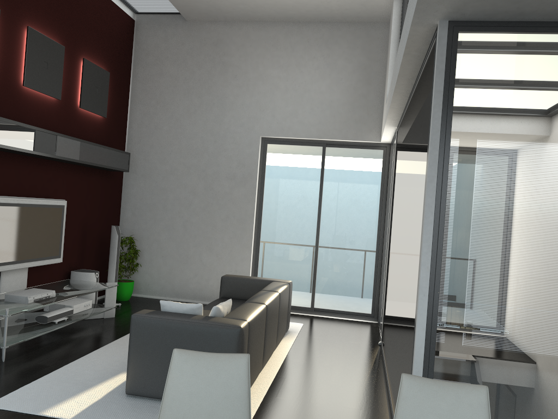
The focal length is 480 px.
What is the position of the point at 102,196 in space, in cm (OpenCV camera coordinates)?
(-269, -20, 735)

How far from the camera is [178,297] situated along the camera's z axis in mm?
7750

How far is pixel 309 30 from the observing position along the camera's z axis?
746 centimetres

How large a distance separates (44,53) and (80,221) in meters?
2.30

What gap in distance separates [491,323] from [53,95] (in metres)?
5.53

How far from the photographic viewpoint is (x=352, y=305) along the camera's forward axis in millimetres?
7409

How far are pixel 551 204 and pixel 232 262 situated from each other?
5.51m

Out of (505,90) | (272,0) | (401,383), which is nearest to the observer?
(401,383)

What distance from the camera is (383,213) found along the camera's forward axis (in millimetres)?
7325

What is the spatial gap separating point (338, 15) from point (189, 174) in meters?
3.32

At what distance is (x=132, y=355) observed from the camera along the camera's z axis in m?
3.79

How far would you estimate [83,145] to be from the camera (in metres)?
6.23

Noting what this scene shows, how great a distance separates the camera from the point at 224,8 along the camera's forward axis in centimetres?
720

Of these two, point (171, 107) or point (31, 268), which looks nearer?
point (31, 268)

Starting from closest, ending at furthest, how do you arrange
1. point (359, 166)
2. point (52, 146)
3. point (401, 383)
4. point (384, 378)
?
point (401, 383) → point (384, 378) → point (52, 146) → point (359, 166)

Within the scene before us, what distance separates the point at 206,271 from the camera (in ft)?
25.2

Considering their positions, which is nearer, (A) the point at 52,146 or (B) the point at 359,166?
(A) the point at 52,146

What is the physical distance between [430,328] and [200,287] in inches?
213

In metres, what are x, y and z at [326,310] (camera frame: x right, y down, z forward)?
(0.73, 1.56, 7.47)

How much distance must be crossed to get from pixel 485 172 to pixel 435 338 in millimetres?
972

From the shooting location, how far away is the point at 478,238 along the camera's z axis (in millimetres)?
2692

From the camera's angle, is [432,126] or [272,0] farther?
[272,0]

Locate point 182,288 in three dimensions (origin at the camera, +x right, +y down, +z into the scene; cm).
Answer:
(-154, 127, 774)
